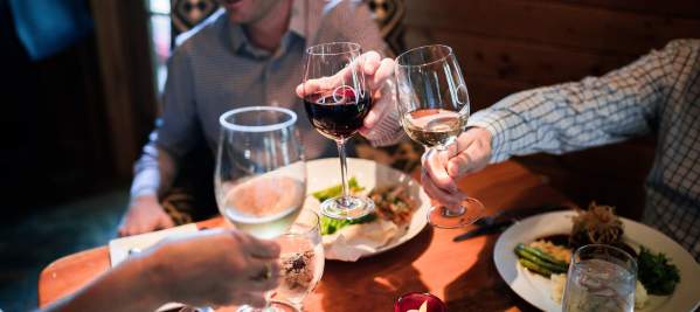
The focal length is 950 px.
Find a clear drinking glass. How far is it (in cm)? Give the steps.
Location: (435, 115)
Edges: (421, 47), (458, 227)
Apparent size = √((458 − 421)² + (227 − 47)²) = 184 px
Physical size ≈ 21.2 cm
Depth = focal length × physical size / apparent size = 950 × 21.2 / 184 = 109.5 cm
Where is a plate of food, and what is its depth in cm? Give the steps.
Location: (376, 224)
Edges: (306, 188), (427, 223)
Apparent size = √((427 − 306)² + (223 − 188)²) = 126 px
Physical size ≈ 16.8 cm
Depth = focal length × physical size / apparent size = 950 × 16.8 / 126 = 126.7 cm
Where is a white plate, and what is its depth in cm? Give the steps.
Location: (369, 182)
Edges: (311, 160), (427, 217)
Apparent size = √((427 − 311)² + (217 − 160)²) = 129 px
Physical size ≈ 18.6 cm
Depth = focal length × physical size / apparent size = 950 × 18.6 / 129 = 137.0 cm
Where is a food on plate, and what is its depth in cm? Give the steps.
Location: (596, 233)
Edges: (519, 243), (678, 270)
Apparent size = √((678 − 519)² + (270 − 243)²) = 161 px
Physical size ≈ 19.8 cm
Depth = focal length × physical size / apparent size = 950 × 19.8 / 161 = 116.8 cm
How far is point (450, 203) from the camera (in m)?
1.148
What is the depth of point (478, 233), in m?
1.237
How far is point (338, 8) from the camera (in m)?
1.600
